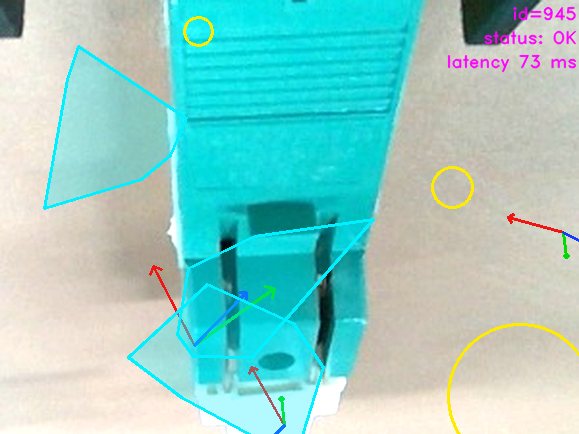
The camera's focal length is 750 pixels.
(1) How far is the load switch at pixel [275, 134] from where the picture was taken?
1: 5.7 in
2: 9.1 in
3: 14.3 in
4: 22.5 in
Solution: 1: 5.7 in
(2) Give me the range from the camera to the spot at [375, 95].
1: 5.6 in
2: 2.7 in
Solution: 1: 5.6 in
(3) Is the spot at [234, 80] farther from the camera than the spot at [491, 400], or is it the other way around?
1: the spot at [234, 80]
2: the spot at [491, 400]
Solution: 2: the spot at [491, 400]
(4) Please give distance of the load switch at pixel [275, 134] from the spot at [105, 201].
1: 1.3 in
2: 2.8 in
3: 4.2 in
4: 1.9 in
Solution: 2: 2.8 in
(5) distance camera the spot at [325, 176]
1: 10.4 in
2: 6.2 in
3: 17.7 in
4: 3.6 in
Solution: 2: 6.2 in
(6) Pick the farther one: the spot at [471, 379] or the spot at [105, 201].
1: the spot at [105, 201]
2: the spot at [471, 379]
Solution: 2: the spot at [471, 379]
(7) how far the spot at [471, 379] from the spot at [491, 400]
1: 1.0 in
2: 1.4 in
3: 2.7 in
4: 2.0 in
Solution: 1: 1.0 in
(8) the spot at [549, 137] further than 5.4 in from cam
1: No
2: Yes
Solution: 2: Yes
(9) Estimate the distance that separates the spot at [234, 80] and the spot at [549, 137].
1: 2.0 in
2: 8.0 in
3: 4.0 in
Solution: 3: 4.0 in
